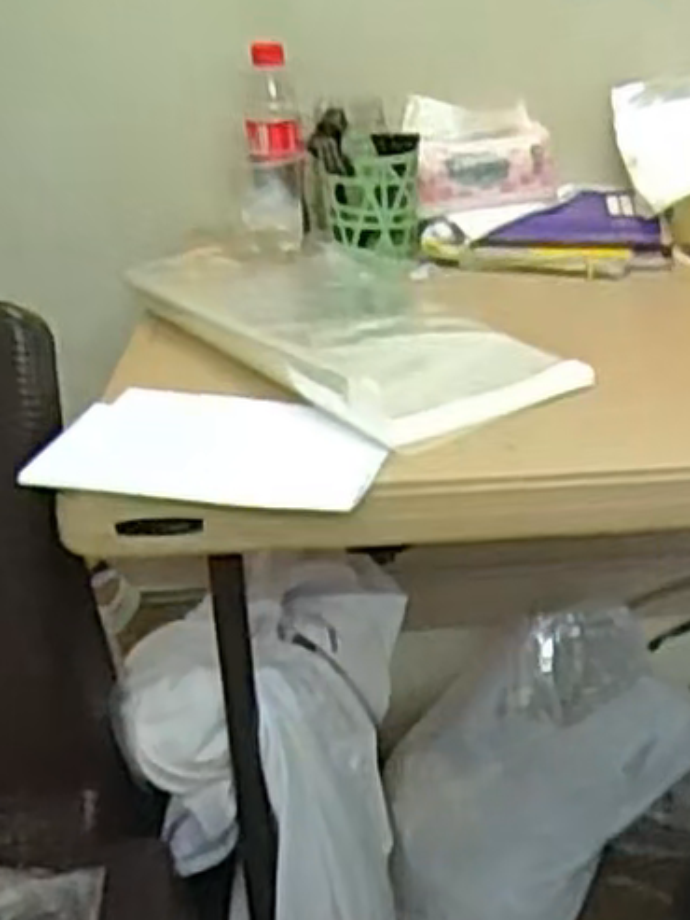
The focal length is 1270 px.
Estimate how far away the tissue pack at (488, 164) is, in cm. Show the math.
Endpoints: (402, 130), (548, 131)
True size ≈ 14.2 cm
Size in the image = √((548 − 402)² + (131 − 130)²) = 146 px
Distance = focal length × true size / size in the image = 1270 × 14.2 / 146 = 123.5 cm
